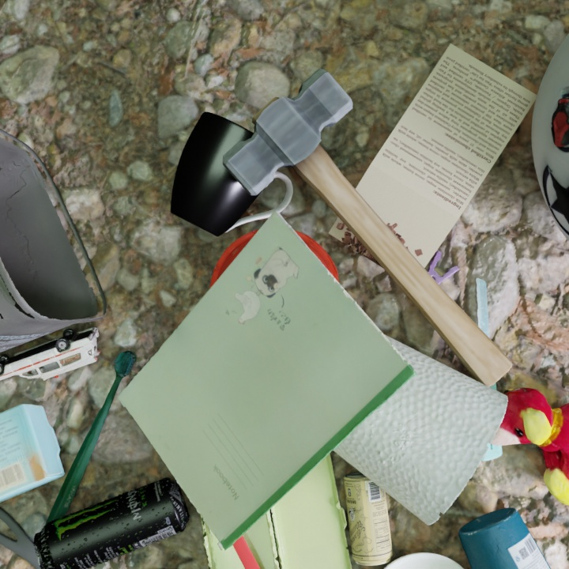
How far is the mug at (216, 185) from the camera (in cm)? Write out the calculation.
Endpoints: (242, 127), (194, 225)
Physical span ≈ 10.7 cm
Span in pixels = sqrt((242 - 194)^2 + (225 - 127)^2) = 109 px
Focal length ≈ 730 px
Depth = focal length * physical span / span in pixels = 730 * 10.7 / 109 = 71.7 cm
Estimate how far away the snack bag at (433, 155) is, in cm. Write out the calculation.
Endpoints: (496, 70), (391, 229)
Physical span ≈ 18.3 cm
Span in pixels = sqrt((496 - 391)^2 + (229 - 70)^2) = 191 px
Depth = focal length * physical span / span in pixels = 730 * 18.3 / 191 = 69.9 cm
